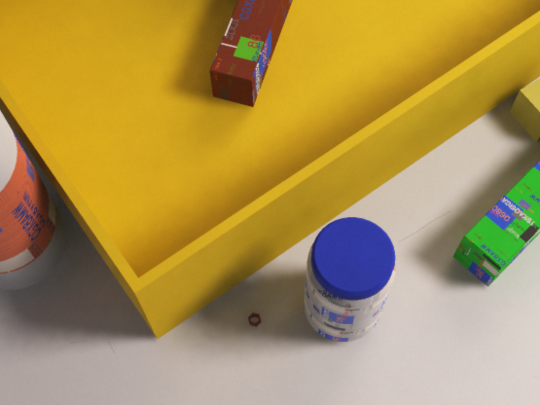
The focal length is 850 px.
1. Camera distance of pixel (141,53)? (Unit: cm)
It's 79.5 centimeters away.
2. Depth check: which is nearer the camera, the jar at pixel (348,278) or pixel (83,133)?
The nearer one is the jar at pixel (348,278).
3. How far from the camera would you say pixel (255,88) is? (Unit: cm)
The depth is 75.3 centimeters.
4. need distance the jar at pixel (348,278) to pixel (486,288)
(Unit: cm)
Around 17.4 centimeters, point to point.
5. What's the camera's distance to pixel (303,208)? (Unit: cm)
Its depth is about 65.8 centimeters.
